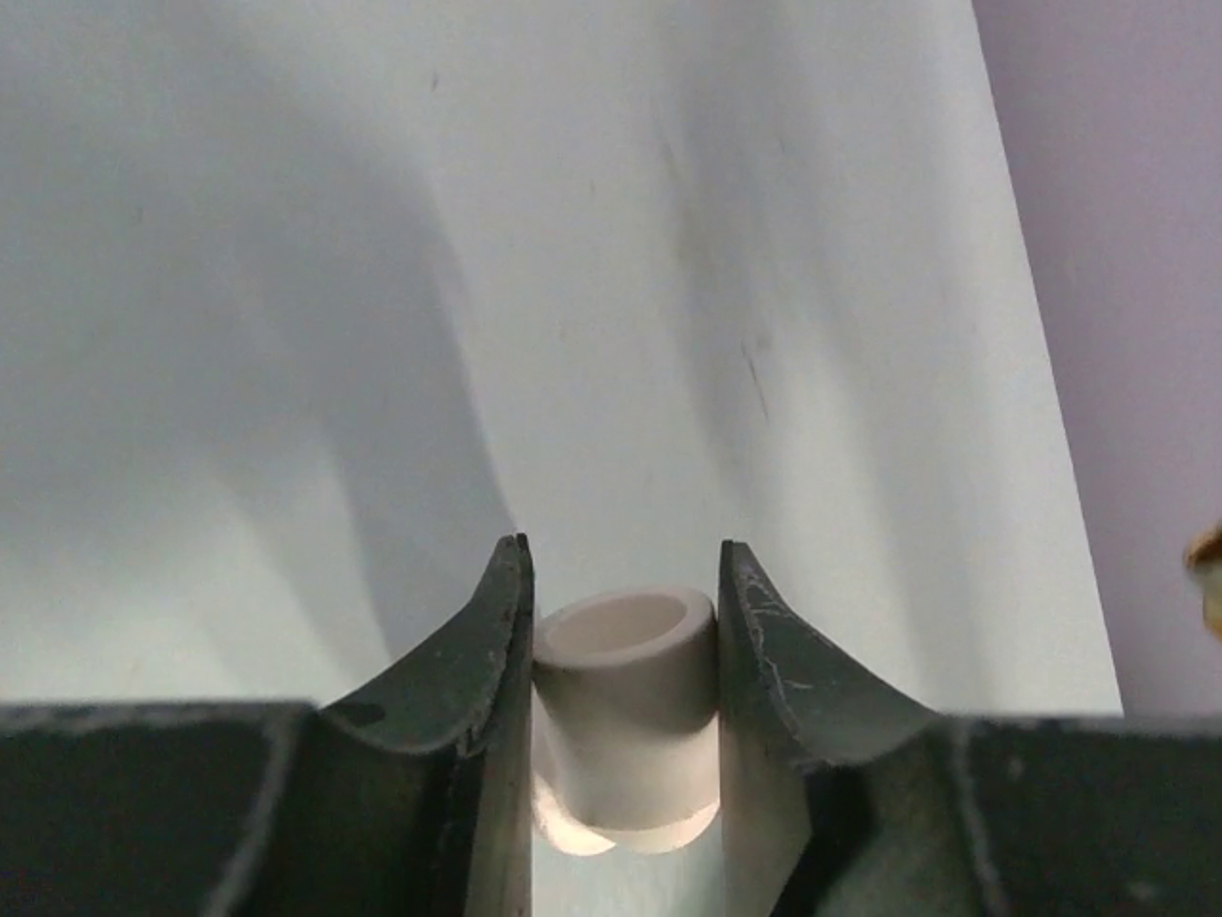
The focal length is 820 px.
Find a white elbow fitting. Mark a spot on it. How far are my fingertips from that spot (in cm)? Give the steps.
Where the fingertips would meet: at (639, 558), depth ≈ 14.9 cm
White elbow fitting: at (627, 730), depth ≈ 9.4 cm
Forward = object depth - fingertip depth = 9.4 - 14.9 = -5.5 cm
Right of the fingertips ≈ -0.1 cm
Down from the fingertips ≈ 1.3 cm
Distance = √(forward² + right² + down²) = √((-5.5)² + (-0.1)² + 1.3²) = 5.7 cm
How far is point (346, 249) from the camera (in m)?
0.16
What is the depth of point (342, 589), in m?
0.16
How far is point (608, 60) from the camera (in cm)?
21.6
